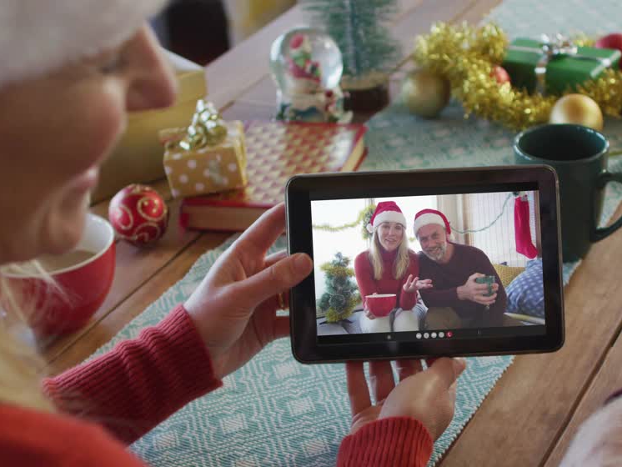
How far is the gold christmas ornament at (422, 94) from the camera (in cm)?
149.7
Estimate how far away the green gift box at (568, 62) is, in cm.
151.1
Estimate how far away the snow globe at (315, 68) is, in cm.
146.9
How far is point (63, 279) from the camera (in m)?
1.060
